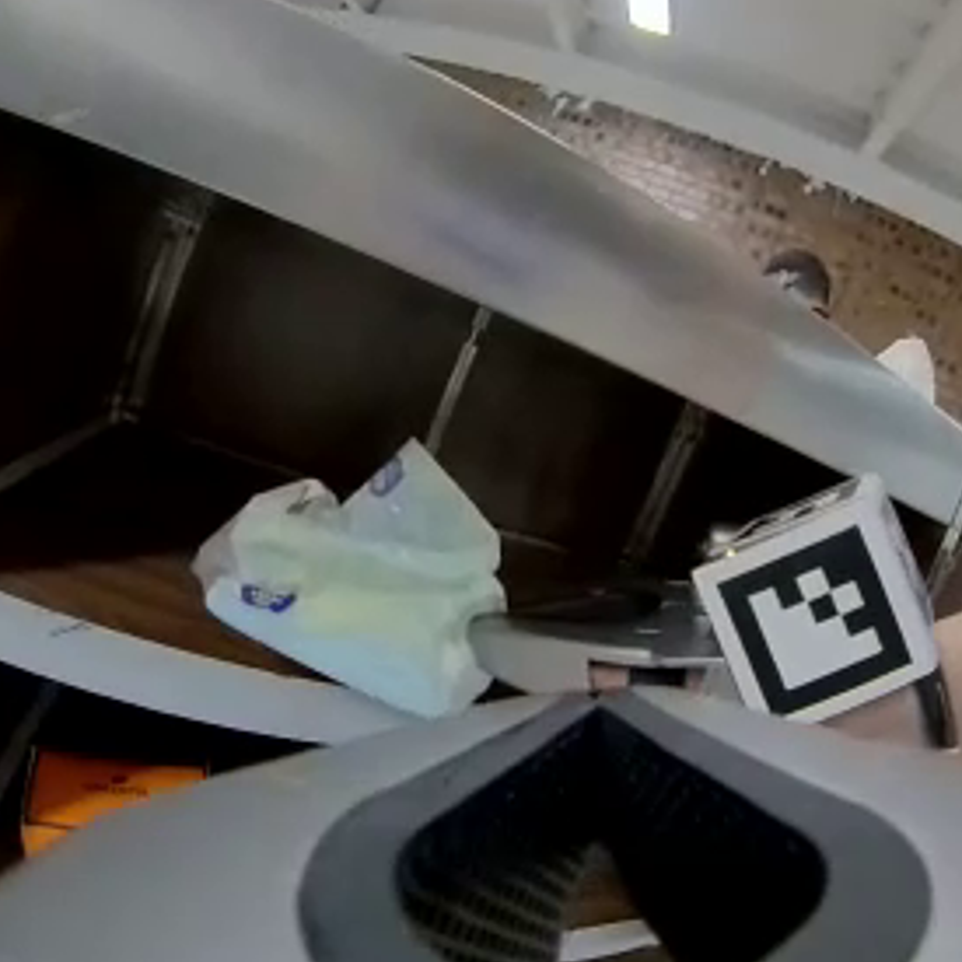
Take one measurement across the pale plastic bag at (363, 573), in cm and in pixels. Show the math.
Physical size: about 13.5 cm
Edge pixels: (315, 671), (425, 452)
Size in pixels = sqrt((425 - 315)^2 + (671 - 452)^2) = 245 px
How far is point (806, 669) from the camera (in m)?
0.157
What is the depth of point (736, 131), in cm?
227.2
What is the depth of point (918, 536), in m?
0.415
